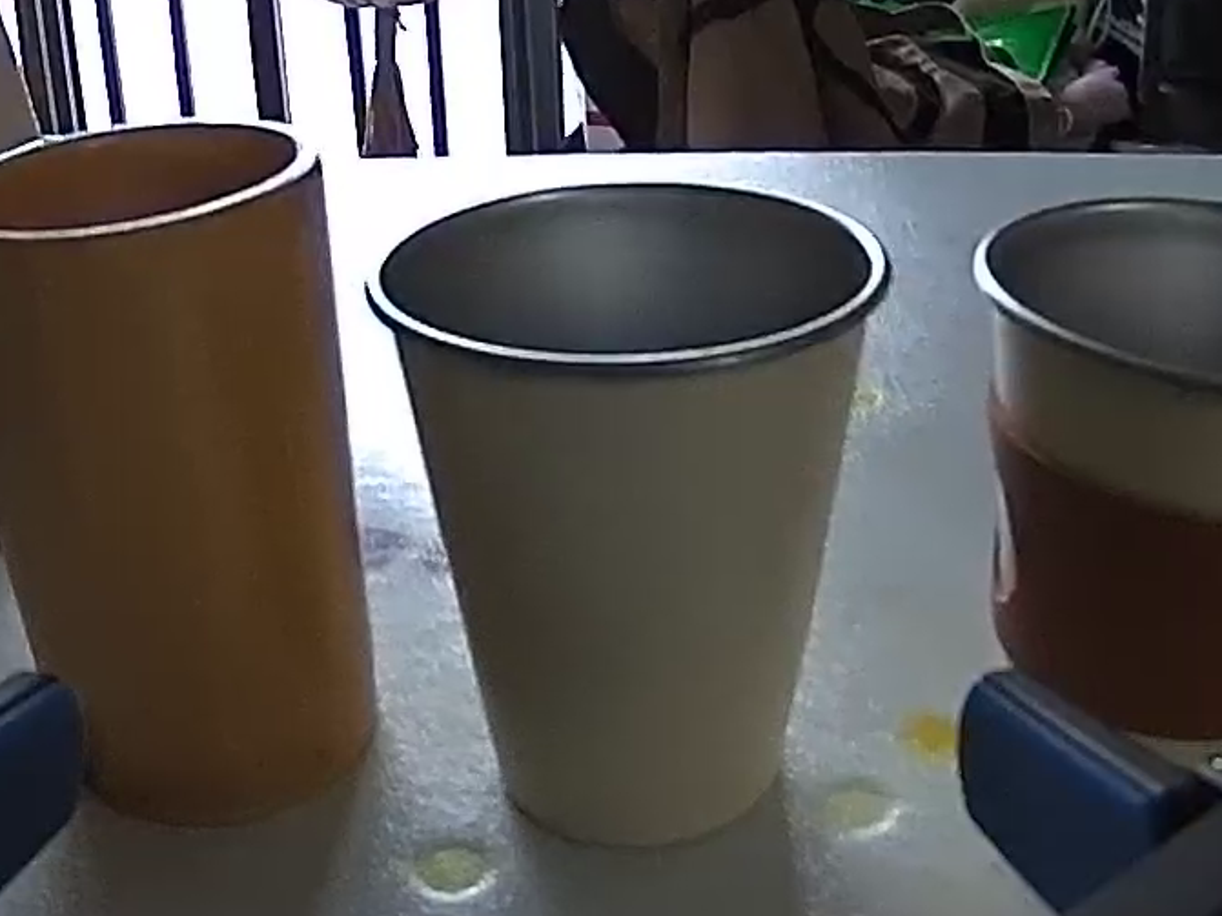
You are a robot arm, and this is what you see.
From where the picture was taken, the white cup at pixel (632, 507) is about 19.9 cm away.
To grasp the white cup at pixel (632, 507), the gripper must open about 6.7 cm.
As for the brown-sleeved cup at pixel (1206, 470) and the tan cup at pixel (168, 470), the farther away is the tan cup.
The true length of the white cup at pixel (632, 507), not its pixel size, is 11.8 cm.
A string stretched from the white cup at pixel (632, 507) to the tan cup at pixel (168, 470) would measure 7.7 cm.
